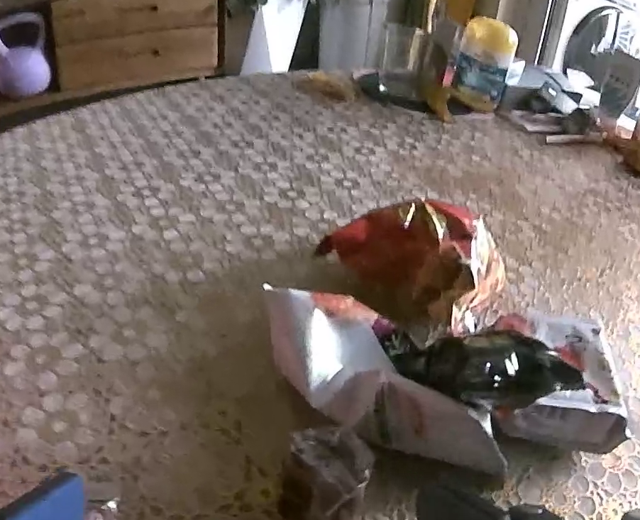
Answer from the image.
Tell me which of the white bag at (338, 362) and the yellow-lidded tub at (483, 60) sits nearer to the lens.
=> white bag
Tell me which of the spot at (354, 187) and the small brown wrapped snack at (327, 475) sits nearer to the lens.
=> small brown wrapped snack at (327, 475)
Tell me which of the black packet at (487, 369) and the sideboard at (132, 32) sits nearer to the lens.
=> black packet
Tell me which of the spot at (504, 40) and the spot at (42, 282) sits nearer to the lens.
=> spot at (42, 282)
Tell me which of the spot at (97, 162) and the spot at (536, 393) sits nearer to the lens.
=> spot at (536, 393)
